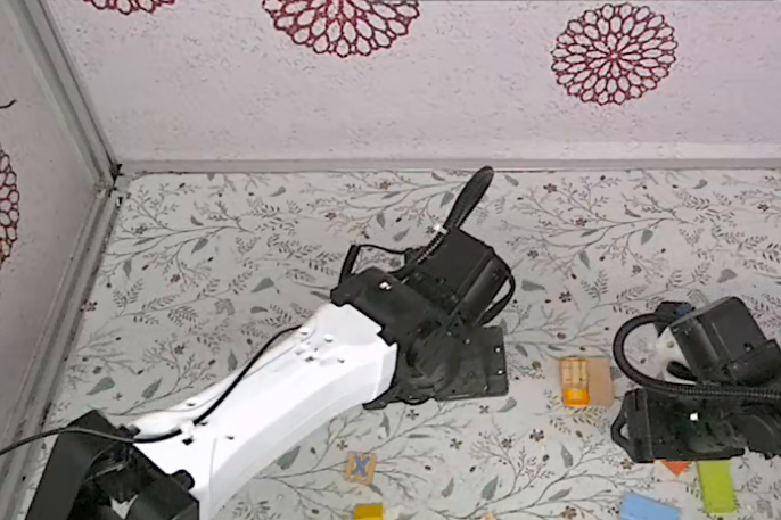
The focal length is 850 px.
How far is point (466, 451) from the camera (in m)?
0.958
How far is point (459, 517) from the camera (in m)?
0.908
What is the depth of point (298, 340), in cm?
56.2
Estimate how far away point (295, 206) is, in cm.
119.8
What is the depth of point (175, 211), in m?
1.189
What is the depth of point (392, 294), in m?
0.619
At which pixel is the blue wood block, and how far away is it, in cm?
(638, 511), 90.2 cm
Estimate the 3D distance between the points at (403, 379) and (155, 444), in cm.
19.7
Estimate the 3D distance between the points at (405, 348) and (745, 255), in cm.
68.4
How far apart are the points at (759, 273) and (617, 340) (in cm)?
45.7
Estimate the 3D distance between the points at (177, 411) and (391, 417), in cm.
50.7
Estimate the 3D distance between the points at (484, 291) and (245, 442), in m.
0.257
